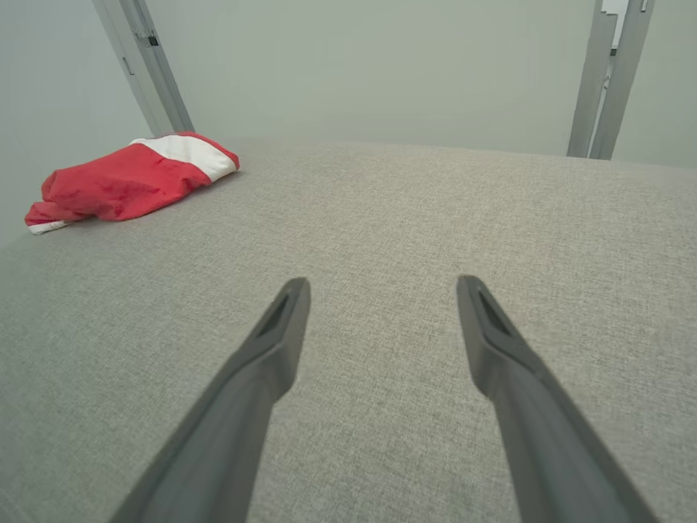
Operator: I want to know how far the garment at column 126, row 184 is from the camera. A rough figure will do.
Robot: It's 16 inches away.
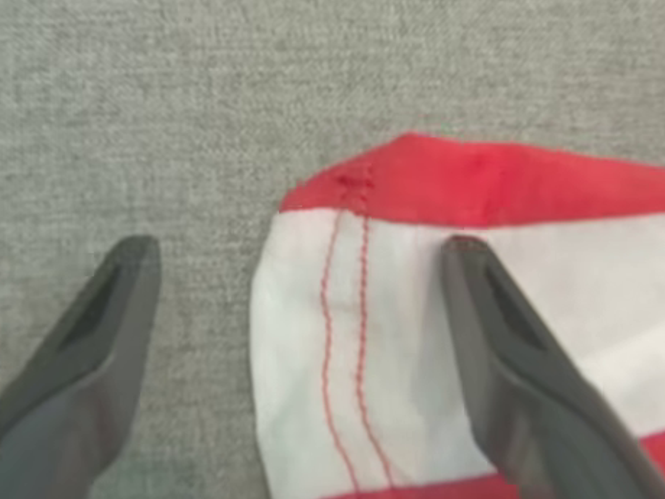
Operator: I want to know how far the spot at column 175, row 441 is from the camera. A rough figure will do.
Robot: It's 4 inches away.
